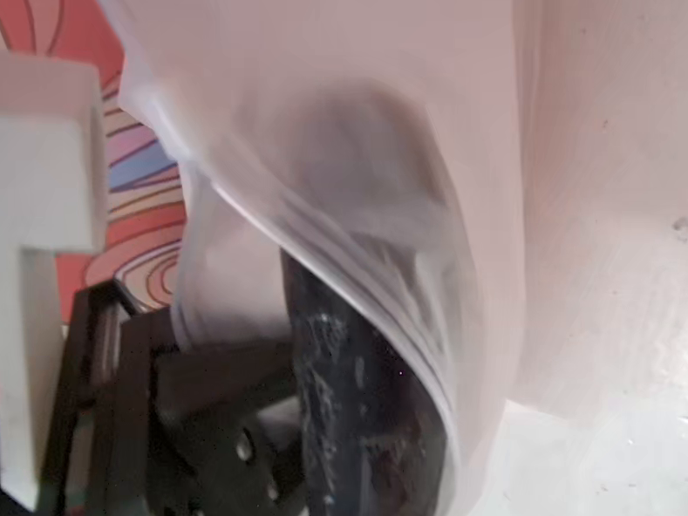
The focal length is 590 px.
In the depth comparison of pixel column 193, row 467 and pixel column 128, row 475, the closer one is pixel column 128, row 475.
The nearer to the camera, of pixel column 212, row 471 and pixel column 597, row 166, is pixel column 212, row 471.
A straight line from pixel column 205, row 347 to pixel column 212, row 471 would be 0.032 m long.
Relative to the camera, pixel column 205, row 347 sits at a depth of 0.175 m.
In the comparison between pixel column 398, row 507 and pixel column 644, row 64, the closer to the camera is pixel column 398, row 507.
